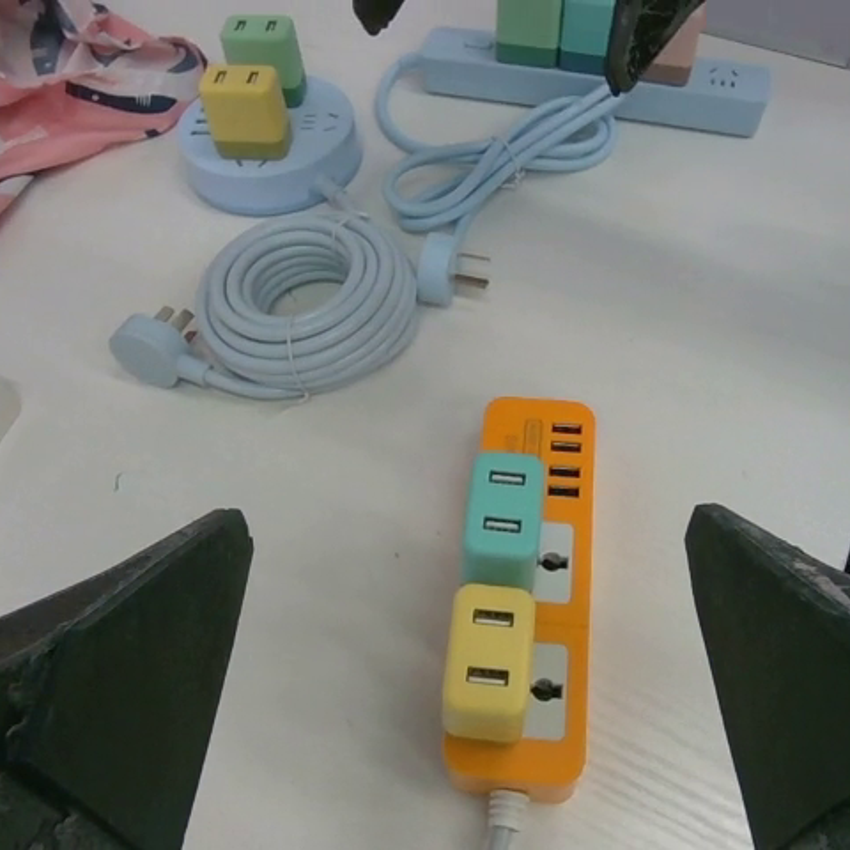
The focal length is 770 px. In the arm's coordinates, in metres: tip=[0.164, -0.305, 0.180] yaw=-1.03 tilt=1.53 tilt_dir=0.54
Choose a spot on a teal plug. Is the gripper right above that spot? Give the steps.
Teal plug: pixel (505, 509)
Where the gripper would land: (483, 683)
Error right in the picture ≈ 0.008 m
Error up in the picture ≈ 0.057 m
Picture right, in the arm's axes = (cos(yaw), sin(yaw)) = (cos(-1.03), sin(-1.03)) = (0.515, -0.857)
Picture up, in the arm's axes = (-sin(yaw), cos(yaw)) = (0.857, 0.515)
Move = error right × picture right + error up × picture up = 0.008 × (0.515, -0.857) + 0.057 × (0.857, 0.515) = (0.053, 0.022) m
Goal = tip + move = (0.164, -0.305) + (0.053, 0.022) = (0.217, -0.283) m
Distance to move = √(0.053² + 0.022²) = 0.057 m
Lined up (within 0.02 m)? 0.057 ≥ 0.02, so no
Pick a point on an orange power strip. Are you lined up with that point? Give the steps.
Orange power strip: pixel (530, 425)
Where the gripper would land: (483, 683)
Error right in the picture ≈ 0.021 m
Error up in the picture ≈ 0.124 m
Picture right, in the arm's axes = (cos(yaw), sin(yaw)) = (cos(-1.03), sin(-1.03)) = (0.515, -0.857)
Picture up, in the arm's axes = (-sin(yaw), cos(yaw)) = (0.857, 0.515)
Move = error right × picture right + error up × picture up = 0.021 × (0.515, -0.857) + 0.124 × (0.857, 0.515) = (0.117, 0.046) m
Goal = tip + move = (0.164, -0.305) + (0.117, 0.046) = (0.281, -0.259) m
Distance to move = √(0.117² + 0.046²) = 0.126 m
Lined up (within 0.02 m)? 0.126 ≥ 0.02, so no
